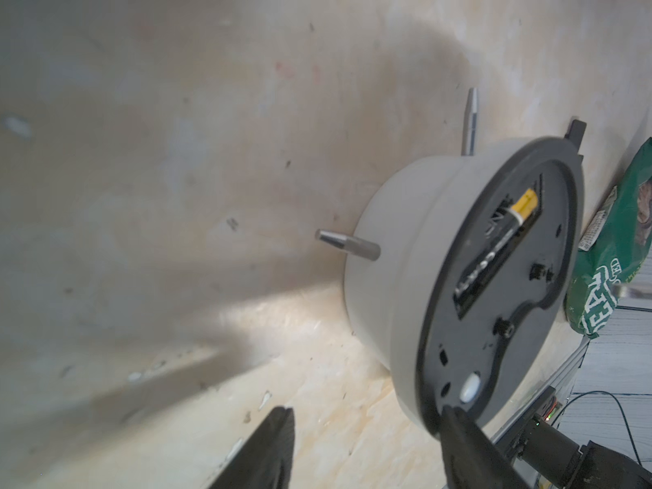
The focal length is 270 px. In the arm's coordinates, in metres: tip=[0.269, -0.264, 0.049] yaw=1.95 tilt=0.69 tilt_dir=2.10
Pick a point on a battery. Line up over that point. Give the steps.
Battery: pixel (491, 249)
Where the gripper would land: (307, 355)
Offset right in the picture ~ 0.043 m
Offset up in the picture ~ 0.051 m
Picture right, in the arm's axes = (cos(yaw), sin(yaw)) = (cos(1.95), sin(1.95)) = (-0.370, 0.929)
Picture up, in the arm's axes = (-sin(yaw), cos(yaw)) = (-0.929, -0.370)
Move = offset right * picture right + offset up * picture up = 0.043 * (-0.370, 0.929) + 0.051 * (-0.929, -0.370) = (-0.063, 0.021) m
New position = tip + move = (0.269, -0.264) + (-0.063, 0.021) = (0.206, -0.243) m
Length of the move = sqrt((-0.063)**2 + 0.021**2) = 0.066 m
Already lined up (within 0.02 m)? 0.066 >= 0.02, so no
